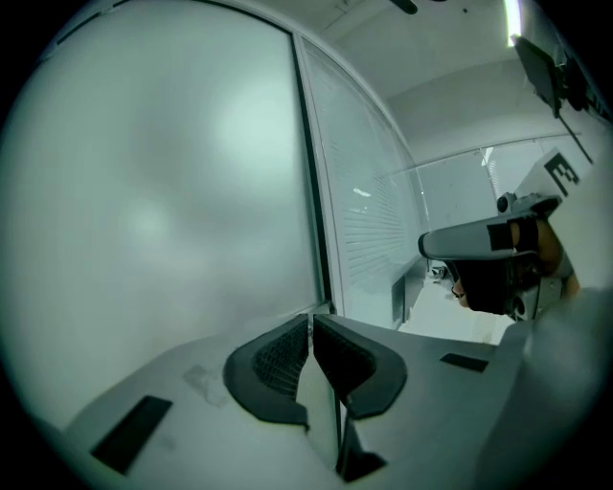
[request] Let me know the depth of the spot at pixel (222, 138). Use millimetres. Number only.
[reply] 190
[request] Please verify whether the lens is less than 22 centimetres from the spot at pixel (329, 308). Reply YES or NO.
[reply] NO
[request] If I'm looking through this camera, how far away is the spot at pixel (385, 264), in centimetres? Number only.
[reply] 56.4
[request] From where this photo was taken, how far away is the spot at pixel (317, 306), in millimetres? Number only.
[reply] 284
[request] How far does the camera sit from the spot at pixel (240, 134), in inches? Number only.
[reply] 8.3
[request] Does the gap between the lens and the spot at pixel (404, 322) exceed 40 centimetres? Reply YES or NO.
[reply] YES
